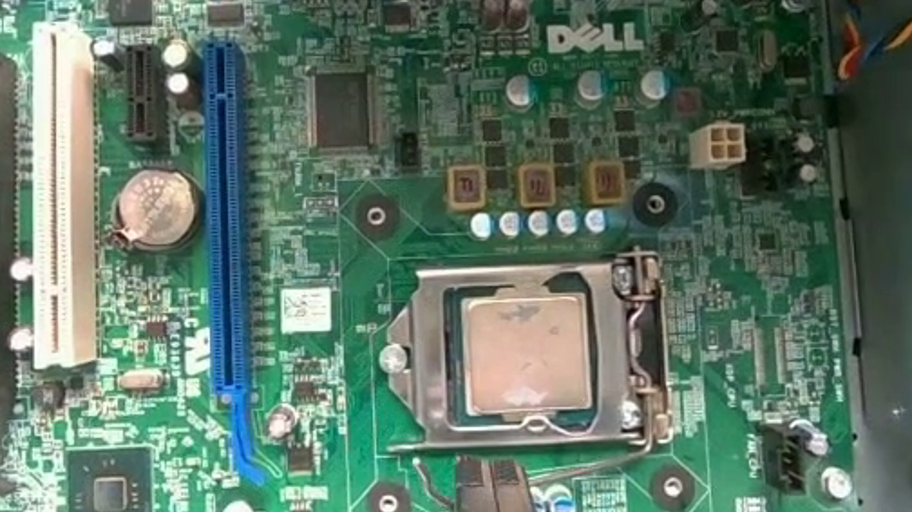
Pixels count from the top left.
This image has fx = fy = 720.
> How much is the width of the round coin battery (mm)?
23
> please estimate depth for the cpu
[mm]
183
> Give me the range from the camera to the round coin battery. [mm]
184
